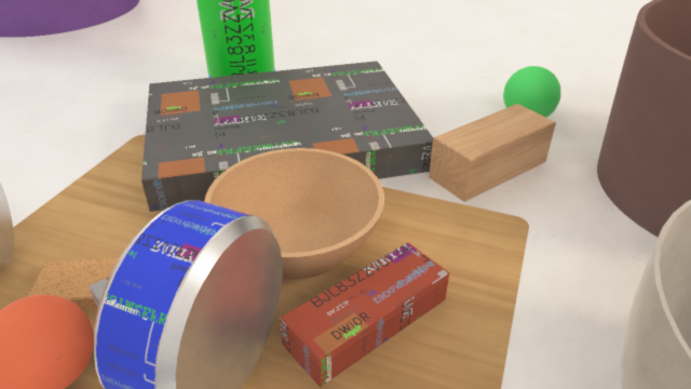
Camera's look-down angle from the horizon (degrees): 37
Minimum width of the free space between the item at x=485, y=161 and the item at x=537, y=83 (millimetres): 22
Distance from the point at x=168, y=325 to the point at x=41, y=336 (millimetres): 75
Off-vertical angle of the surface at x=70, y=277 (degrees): 90
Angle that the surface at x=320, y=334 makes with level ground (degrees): 0
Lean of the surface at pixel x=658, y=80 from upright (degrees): 2
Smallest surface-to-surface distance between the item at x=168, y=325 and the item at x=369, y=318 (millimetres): 4
